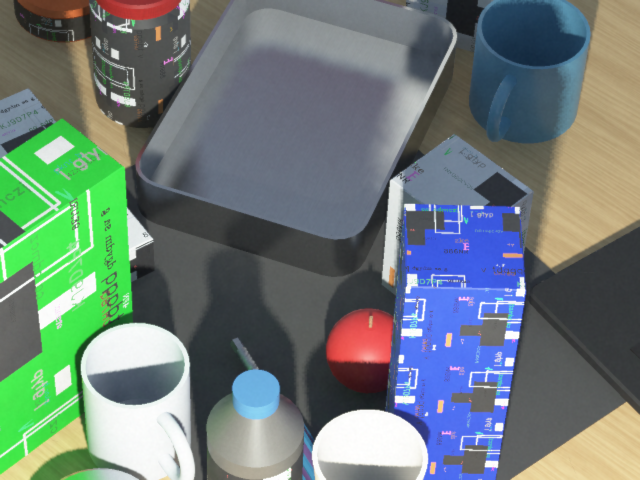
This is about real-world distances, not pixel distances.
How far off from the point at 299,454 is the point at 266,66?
449 mm

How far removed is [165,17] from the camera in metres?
1.624

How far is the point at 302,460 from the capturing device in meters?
1.420

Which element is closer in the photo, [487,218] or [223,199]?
[487,218]

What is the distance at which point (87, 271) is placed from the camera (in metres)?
1.418

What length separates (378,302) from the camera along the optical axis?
5.236ft

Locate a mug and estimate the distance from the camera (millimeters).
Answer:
(524,89), 1665 millimeters

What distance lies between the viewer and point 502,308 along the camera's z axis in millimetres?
1333

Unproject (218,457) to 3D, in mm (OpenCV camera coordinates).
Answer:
(-65, 140, 1389)

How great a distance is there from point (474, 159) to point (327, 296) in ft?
0.517

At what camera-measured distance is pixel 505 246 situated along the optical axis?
1.342 meters

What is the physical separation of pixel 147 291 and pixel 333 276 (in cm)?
13.9

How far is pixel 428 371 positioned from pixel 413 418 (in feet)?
0.169

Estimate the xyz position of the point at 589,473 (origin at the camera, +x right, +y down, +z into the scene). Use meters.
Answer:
(0.188, 0.163, 1.503)

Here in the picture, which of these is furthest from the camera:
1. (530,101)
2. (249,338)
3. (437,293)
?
(530,101)

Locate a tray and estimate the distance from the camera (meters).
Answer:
[297, 128], 1.706 meters

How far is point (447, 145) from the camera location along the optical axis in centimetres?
154.3

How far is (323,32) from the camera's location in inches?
70.06

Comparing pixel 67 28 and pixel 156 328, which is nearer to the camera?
pixel 156 328
